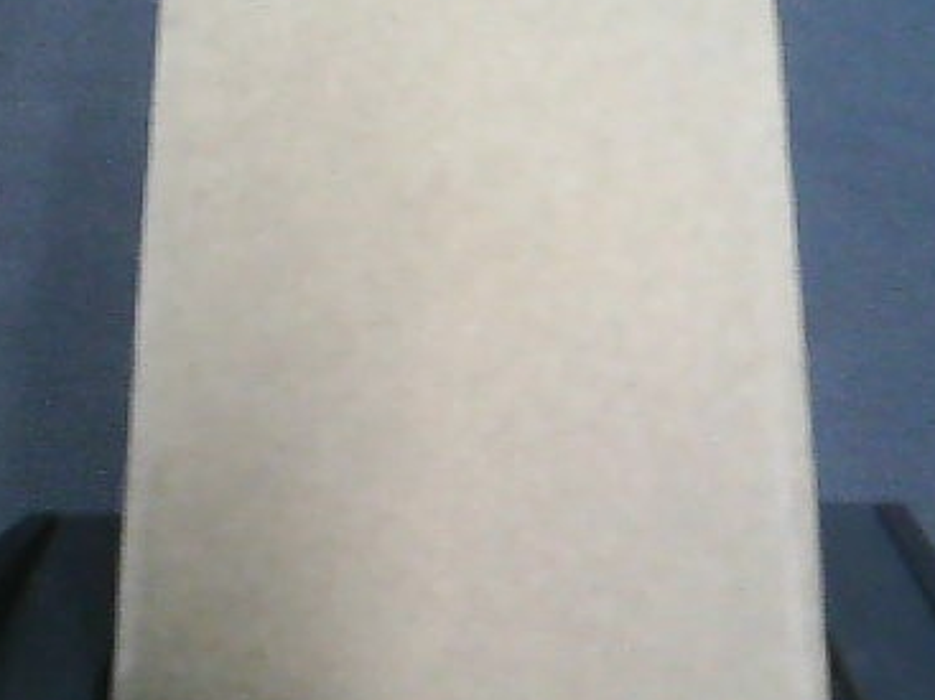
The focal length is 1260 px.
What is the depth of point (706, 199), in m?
0.090
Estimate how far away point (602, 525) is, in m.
0.084
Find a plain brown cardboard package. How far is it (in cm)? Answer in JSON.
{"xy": [470, 184], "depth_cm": 9.0}
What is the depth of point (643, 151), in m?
0.091
